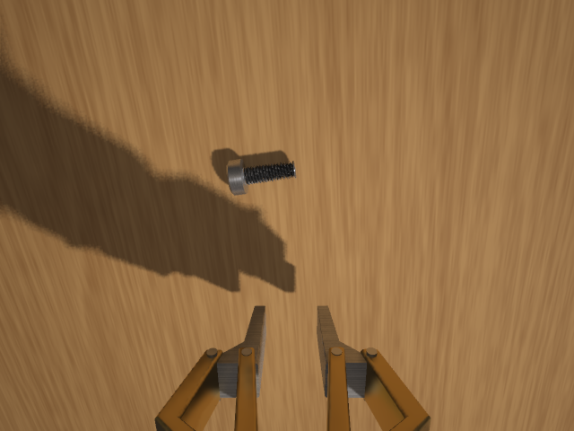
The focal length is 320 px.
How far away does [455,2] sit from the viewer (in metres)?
0.15

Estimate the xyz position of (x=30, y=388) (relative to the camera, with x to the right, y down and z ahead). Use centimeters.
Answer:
(-18.8, 12.7, 23.5)

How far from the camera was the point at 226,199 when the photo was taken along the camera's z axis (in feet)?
0.61

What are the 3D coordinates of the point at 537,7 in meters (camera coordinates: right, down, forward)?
(0.120, -0.099, 0.153)

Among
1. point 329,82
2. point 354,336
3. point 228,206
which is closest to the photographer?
point 329,82

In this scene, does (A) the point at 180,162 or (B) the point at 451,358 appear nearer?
(A) the point at 180,162

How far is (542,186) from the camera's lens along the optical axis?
181 mm

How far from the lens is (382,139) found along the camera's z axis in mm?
174

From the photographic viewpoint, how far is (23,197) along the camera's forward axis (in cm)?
18.9

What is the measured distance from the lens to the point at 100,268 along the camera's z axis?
0.20 m

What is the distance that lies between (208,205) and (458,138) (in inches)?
5.67

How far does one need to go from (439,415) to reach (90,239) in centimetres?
27.1

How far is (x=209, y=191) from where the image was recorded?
0.608ft

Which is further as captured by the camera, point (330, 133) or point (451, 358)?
point (451, 358)

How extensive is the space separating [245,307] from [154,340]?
6.9 centimetres

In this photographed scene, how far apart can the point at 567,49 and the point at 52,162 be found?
0.28 meters

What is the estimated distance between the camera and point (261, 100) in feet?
0.55

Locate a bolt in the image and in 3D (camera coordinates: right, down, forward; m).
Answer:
[255,174], at (-0.017, -0.021, 0.168)
